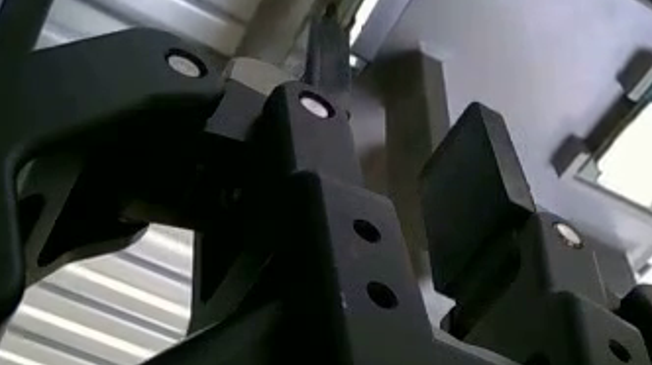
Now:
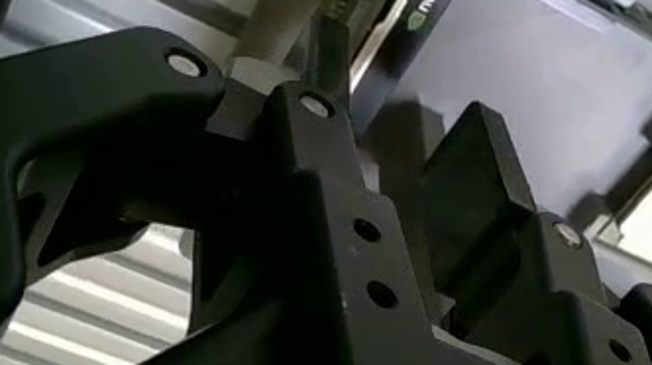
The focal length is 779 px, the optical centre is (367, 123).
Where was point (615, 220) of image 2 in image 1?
[593, 159]
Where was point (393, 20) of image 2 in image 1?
out of view
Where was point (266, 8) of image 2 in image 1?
out of view
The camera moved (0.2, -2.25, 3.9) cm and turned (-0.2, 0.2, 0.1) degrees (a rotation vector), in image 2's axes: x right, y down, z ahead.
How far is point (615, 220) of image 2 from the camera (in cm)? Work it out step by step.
In image 1: (593, 159)
Lens distortion: small
Without the rotation = (593, 159) rotated by (0.2, -0.2, -0.1) degrees = (590, 156)
Parallax in y = 156 - 220 = -64 px
Pixels from centre = 156 - 123 = 33 px
Depth = (focal length × move down - pixels from centre × move ahead) / parallax = (779 × (-2.25) - 33 × 3.9) / (-64) = (-1752.75 - 128.7) / (-64) = -1881.45 / (-64) = 29.4 cm
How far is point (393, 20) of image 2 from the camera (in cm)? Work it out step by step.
In image 1: out of view, so can't triangulate
Estimated depth ≈ 17.5 cm
